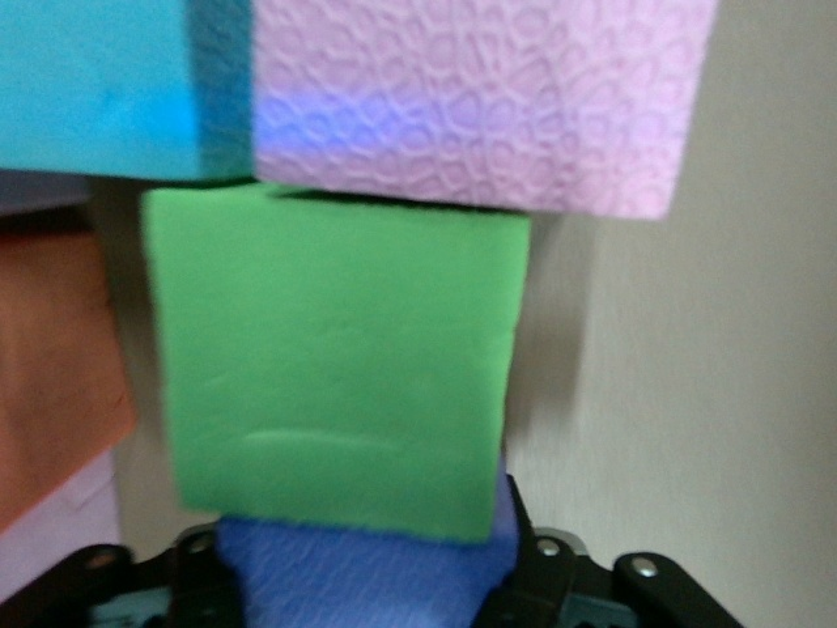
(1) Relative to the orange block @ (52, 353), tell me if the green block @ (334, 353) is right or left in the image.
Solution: right
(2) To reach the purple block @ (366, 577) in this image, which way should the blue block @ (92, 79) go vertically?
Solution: down
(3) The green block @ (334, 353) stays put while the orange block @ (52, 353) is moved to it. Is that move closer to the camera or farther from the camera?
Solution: closer
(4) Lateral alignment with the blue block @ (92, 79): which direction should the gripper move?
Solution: left
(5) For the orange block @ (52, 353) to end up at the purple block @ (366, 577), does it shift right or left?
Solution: right
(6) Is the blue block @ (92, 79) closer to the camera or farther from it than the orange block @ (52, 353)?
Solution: closer
